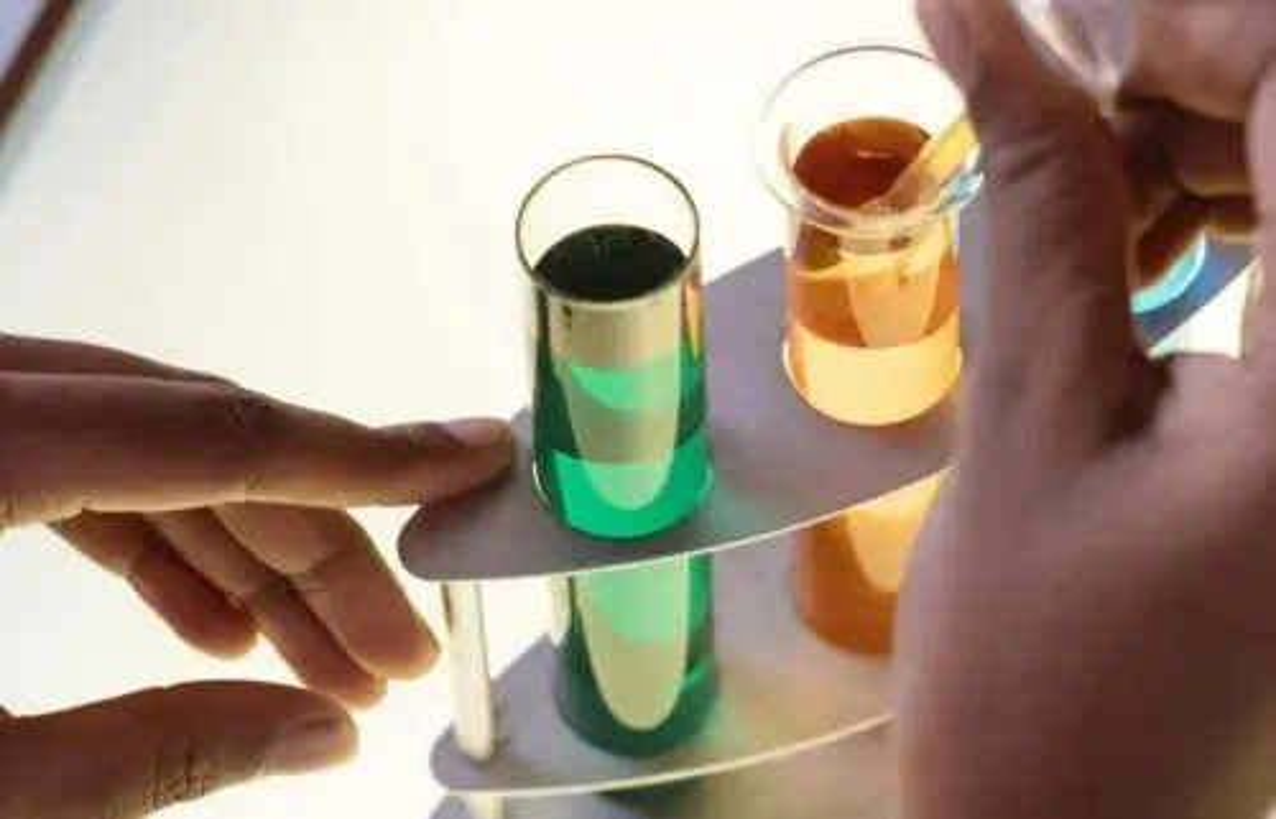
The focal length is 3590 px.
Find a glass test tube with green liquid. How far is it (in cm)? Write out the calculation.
Location: (621, 442)
Endpoints: (606, 156), (641, 753)
Size in pixels = √((641 - 606)² + (753 - 156)²) = 598 px
Physical size ≈ 8.3 cm
Distance from the camera = focal length · physical size / size in pixels = 3590 · 8.3 / 598 = 49.8 cm
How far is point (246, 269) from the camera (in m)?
0.65
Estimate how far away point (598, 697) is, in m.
0.54
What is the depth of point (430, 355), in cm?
63.6
